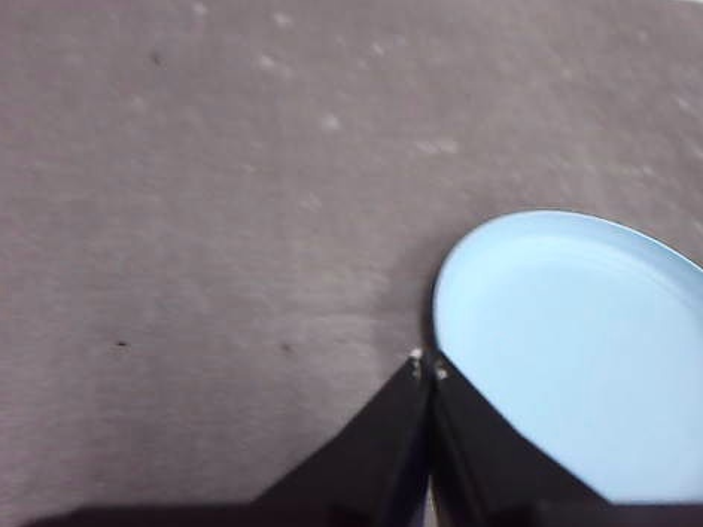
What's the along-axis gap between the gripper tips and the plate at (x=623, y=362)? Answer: 21.7 centimetres.
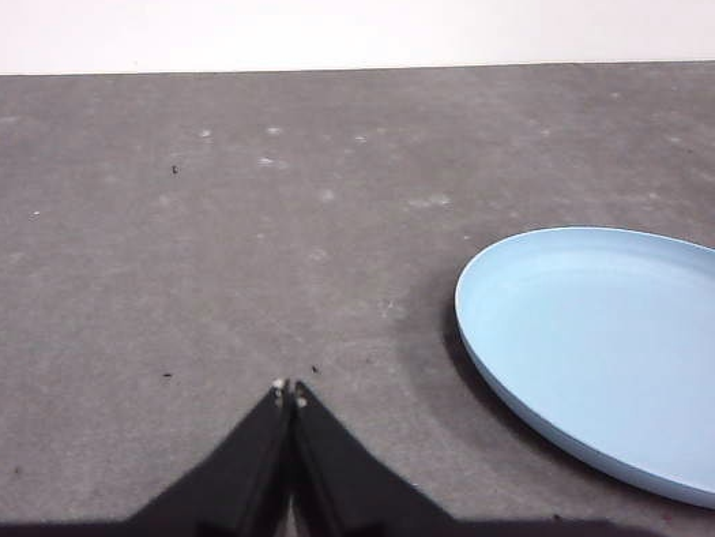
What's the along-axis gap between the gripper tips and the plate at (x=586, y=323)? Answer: 19.6 centimetres.
